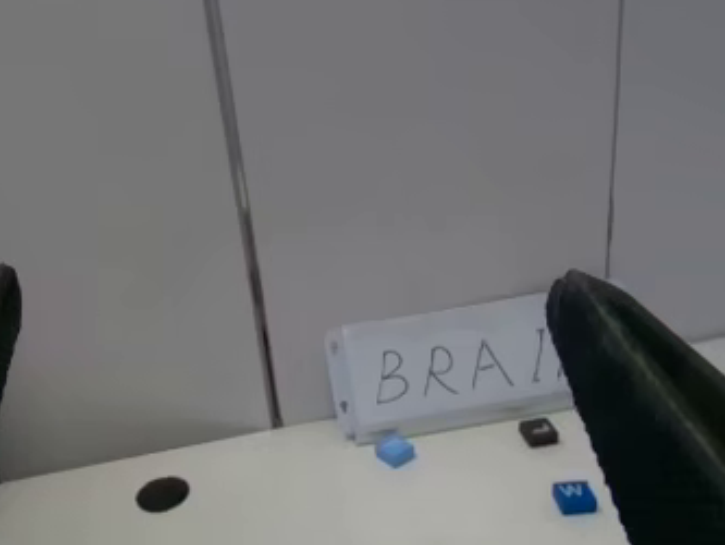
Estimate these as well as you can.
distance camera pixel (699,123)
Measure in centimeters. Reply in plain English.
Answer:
The z-distance from the camera to pixel (699,123) is 85.5 cm.
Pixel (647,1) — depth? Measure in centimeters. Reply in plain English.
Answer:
The depth of pixel (647,1) is 78.9 cm.
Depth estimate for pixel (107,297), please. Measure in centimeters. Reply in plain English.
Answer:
The distance from the camera to pixel (107,297) comes out to 72.2 cm.
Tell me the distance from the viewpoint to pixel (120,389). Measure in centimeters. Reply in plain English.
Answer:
Seen from the camera, pixel (120,389) lies at a depth of 76.2 cm.
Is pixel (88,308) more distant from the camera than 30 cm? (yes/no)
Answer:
Yes.
